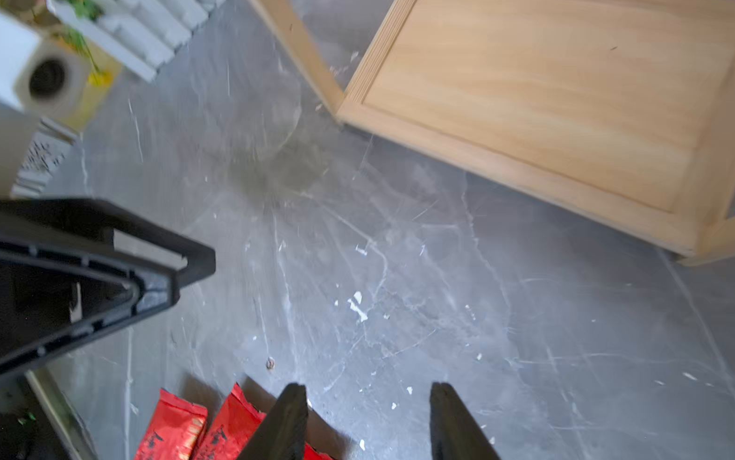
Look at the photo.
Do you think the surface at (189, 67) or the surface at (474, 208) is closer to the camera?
the surface at (474, 208)
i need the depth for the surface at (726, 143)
21.3 centimetres
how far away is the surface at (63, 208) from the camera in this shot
16.5 centimetres
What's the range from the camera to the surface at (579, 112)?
24.9 centimetres
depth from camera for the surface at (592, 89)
25.0 centimetres
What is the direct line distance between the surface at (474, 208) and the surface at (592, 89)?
12.4 centimetres
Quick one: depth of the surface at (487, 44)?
28.6 centimetres
